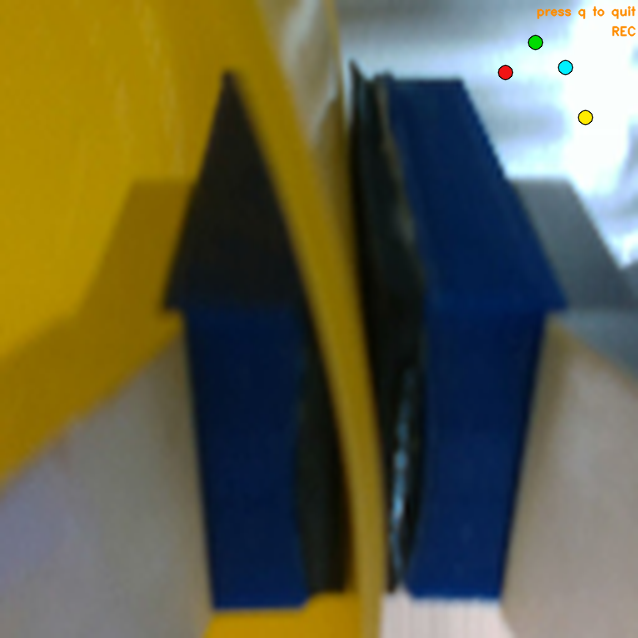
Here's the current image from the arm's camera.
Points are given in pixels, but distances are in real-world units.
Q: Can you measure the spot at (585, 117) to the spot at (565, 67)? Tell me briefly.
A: Best guess: 1.1 cm.
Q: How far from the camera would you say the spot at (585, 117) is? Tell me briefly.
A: 15.9 cm or so.
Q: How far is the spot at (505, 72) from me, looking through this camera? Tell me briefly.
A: 15.8 cm.
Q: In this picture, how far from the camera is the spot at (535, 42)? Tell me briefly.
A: The depth is 15.7 cm.
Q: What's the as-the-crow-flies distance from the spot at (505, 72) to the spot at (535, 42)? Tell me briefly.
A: I'd say 0.9 cm.
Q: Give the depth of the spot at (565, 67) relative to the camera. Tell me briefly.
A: The depth is 15.7 cm.
